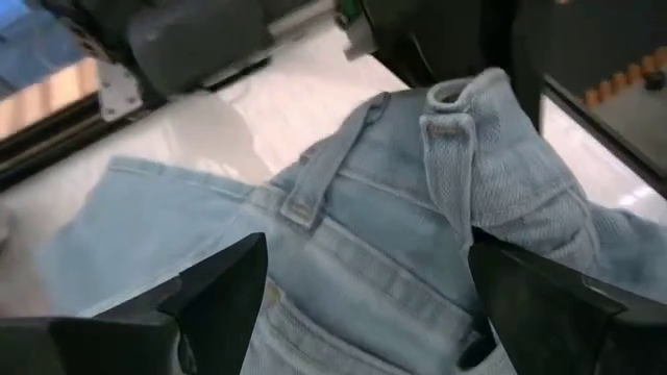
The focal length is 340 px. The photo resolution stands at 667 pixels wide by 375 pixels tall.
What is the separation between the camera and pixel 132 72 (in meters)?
0.42

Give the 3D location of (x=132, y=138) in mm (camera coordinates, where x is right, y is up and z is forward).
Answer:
(-265, 68, 436)

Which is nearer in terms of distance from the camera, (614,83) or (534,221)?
(534,221)

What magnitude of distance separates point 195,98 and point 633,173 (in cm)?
48.9

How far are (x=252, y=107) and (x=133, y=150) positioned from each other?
16.1 cm

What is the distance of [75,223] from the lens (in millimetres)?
384

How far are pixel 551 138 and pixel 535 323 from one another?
30.6cm

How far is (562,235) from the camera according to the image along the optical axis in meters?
0.10

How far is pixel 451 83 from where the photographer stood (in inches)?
4.18

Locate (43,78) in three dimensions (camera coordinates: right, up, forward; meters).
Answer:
(-0.456, 0.174, 0.519)

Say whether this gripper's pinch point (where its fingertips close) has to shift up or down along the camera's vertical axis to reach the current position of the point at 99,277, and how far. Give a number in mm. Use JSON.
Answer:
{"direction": "down", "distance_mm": 70}

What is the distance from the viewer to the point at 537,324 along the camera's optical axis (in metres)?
0.07

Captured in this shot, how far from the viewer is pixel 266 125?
1.328ft

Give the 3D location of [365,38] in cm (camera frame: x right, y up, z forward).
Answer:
(0.9, 4.7, 10.4)

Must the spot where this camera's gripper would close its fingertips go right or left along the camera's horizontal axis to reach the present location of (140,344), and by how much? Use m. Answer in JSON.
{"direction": "left", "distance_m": 0.039}

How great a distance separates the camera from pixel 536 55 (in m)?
0.11

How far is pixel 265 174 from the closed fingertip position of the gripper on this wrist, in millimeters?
282

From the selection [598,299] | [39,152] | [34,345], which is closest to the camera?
[34,345]

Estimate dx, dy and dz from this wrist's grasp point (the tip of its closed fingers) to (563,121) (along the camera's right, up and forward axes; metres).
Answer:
(0.212, 0.087, 0.217)

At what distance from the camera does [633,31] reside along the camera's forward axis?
136.0 centimetres

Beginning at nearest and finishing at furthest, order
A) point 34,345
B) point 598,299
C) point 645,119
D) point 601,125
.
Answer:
point 34,345 < point 598,299 < point 601,125 < point 645,119

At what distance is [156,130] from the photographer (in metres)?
0.43

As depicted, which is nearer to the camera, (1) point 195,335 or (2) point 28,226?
(1) point 195,335

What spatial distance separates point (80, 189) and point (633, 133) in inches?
62.01

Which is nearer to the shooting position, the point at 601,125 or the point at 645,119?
the point at 601,125

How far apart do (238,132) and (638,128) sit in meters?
1.42

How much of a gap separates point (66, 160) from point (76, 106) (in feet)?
0.25
